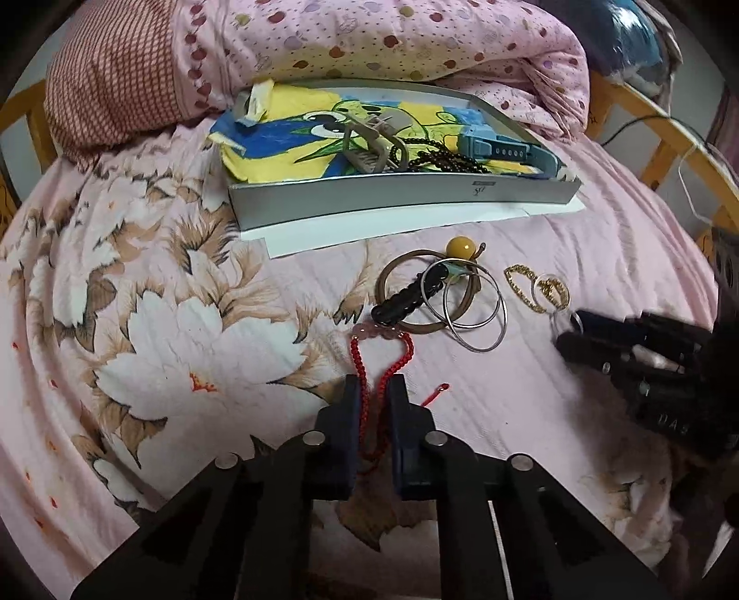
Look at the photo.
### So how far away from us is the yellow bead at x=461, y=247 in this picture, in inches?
6.3in, roughly.

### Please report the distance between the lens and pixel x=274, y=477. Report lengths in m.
I'd say 0.061m.

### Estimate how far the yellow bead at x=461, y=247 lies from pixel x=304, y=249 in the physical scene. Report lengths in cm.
The distance is about 9.3cm.

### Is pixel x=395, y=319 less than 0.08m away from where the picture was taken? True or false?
False.

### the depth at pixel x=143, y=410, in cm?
The camera is 9.7cm from pixel x=143, y=410.

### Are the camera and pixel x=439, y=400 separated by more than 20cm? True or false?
False.

